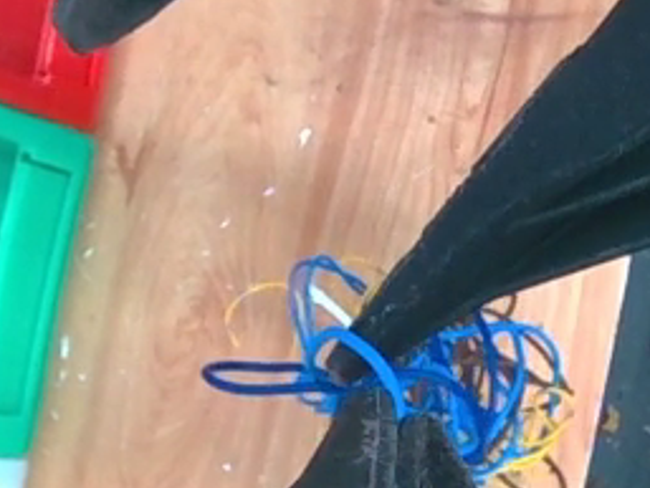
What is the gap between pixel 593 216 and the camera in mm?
161

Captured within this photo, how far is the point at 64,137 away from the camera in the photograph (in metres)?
0.404

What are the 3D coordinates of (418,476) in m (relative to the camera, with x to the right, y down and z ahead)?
(0.010, 0.024, 0.110)

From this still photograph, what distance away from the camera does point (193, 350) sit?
1.424 ft

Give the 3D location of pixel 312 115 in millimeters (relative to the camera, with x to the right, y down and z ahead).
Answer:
(-4, -51, 441)

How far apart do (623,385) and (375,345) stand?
0.298 meters

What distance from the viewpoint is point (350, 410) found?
0.136 m

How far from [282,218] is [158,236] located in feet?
0.162

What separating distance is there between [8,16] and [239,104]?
9.7 centimetres

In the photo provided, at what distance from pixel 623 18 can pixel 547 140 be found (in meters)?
0.018

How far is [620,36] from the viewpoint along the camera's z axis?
0.413ft

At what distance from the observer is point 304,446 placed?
0.429m

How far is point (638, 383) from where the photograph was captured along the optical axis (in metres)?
0.431

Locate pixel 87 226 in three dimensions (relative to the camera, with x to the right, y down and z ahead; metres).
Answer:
(-0.093, -0.007, 0.440)

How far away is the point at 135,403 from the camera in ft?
1.420

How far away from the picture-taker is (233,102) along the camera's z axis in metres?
0.442
